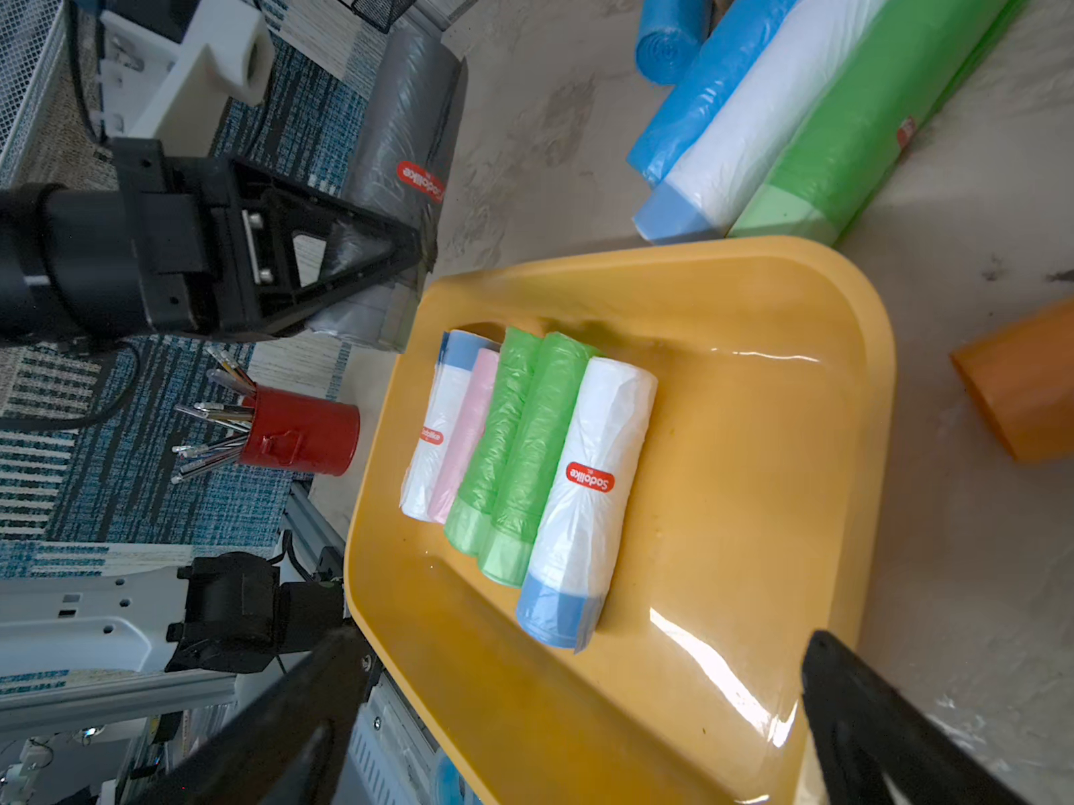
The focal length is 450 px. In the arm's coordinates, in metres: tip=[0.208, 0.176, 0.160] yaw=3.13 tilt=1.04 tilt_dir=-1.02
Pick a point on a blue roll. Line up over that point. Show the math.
Blue roll: at (752, 31)
Where the gripper would land: (811, 617)
Offset right in the picture ≈ 0.027 m (measured in the arm's xy plane; from this camera angle, the point appears left of the landing spot)
Offset up in the picture ≈ 0.275 m
Picture right, in the arm's axes = (cos(yaw), sin(yaw)) = (cos(3.13), sin(3.13)) = (-1.000, 0.012)
Picture up, in the arm's axes = (-sin(yaw), cos(yaw)) = (-0.012, -1.000)
Move = offset right · picture right + offset up · picture up = 0.027 · (-1.000, 0.012) + 0.275 · (-0.012, -1.000) = (-0.030, -0.275) m
Goal = tip + move = (0.208, 0.176) + (-0.030, -0.275) = (0.178, -0.099) m
Distance to move = √((-0.030)² + (-0.275)²) = 0.277 m
Lined up to begin with (within 0.02 m)? 0.277 ≥ 0.02, so no
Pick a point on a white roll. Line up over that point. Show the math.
White roll: at (717, 174)
Where the gripper would land: (811, 617)
Offset right in the picture ≈ -0.002 m
Offset up in the picture ≈ 0.203 m
Picture right, in the arm's axes = (cos(yaw), sin(yaw)) = (cos(3.13), sin(3.13)) = (-1.000, 0.012)
Picture up, in the arm's axes = (-sin(yaw), cos(yaw)) = (-0.012, -1.000)
Move = offset right · picture right + offset up · picture up = -0.002 · (-1.000, 0.012) + 0.203 · (-0.012, -1.000) = (0.000, -0.203) m
Goal = tip + move = (0.208, 0.176) + (0.000, -0.203) = (0.208, -0.027) m
Distance to move = √(0.000² + (-0.203)²) = 0.203 m
Lined up to begin with (within 0.02 m)? 0.203 ≥ 0.02, so no
